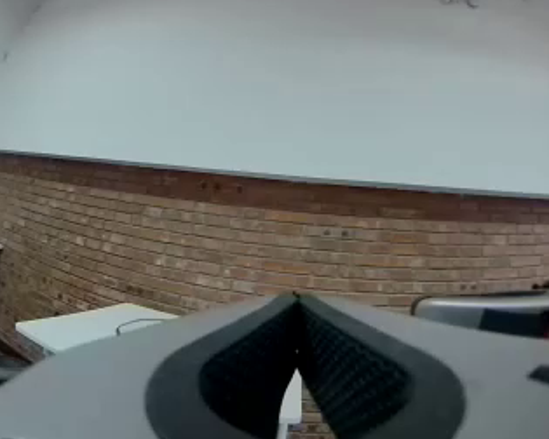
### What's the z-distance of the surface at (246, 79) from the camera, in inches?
about 50.7 in

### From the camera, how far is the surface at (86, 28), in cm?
about 153.6 cm

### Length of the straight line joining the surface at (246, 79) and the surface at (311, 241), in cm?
about 92.5 cm

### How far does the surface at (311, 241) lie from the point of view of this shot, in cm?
about 127.7 cm

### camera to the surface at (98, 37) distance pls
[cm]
about 149.4 cm

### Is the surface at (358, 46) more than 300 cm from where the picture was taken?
no

